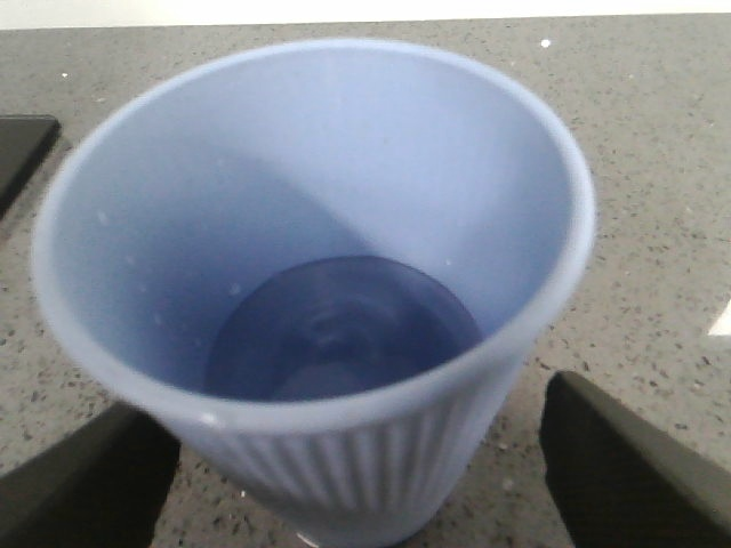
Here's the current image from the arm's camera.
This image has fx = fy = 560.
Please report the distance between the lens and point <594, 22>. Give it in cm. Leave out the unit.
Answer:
32.6
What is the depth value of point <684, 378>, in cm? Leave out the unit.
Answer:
17.7
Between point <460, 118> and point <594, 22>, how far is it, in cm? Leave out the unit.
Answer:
27.2
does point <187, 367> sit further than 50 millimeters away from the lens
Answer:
yes
